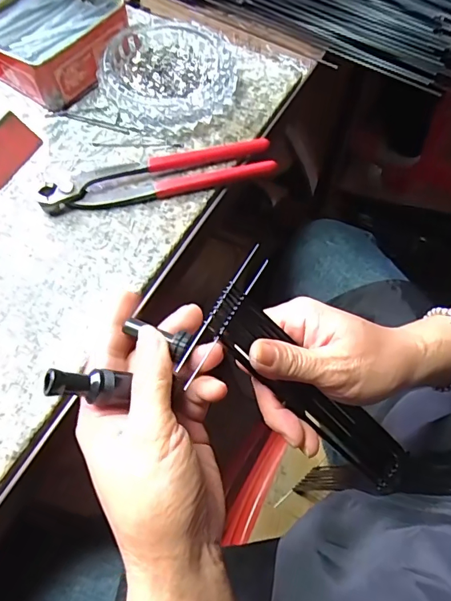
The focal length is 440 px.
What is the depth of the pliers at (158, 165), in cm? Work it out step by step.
Edge pixels: (39, 203), (263, 138)
Actual size across the line of sight ≈ 20.0 cm
Apparent size = √((263 − 39)² + (203 − 138)²) = 233 px
Distance = focal length × actual size ÷ apparent size = 440 × 20.0 ÷ 233 = 37.8 cm
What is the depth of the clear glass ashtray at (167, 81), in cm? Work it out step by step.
Edge pixels: (98, 75), (237, 75)
Actual size across the line of sight ≈ 13.0 cm
Apparent size = 237 − 98 = 139 px
Distance = focal length × actual size ÷ apparent size = 440 × 13.0 ÷ 139 = 41.2 cm
